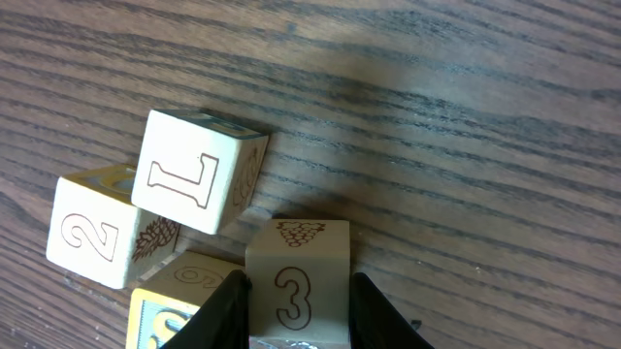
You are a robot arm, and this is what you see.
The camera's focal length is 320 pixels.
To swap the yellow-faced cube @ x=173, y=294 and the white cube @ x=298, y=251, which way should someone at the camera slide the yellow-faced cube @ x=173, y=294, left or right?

Right

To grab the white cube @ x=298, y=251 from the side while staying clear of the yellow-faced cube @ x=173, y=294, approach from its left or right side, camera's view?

Right

